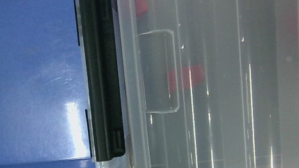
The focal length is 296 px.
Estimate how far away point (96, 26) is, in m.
0.300
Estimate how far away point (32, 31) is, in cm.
47.1
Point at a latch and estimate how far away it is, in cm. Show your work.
Location: (102, 74)
Endpoints: (85, 74), (117, 71)
Size in pixels = sqrt((117 - 85)^2 + (74 - 71)^2) = 32 px
Physical size ≈ 3.3 cm
Depth = focal length * physical size / size in pixels = 296 * 3.3 / 32 = 30.5 cm
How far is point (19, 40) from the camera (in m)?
0.473
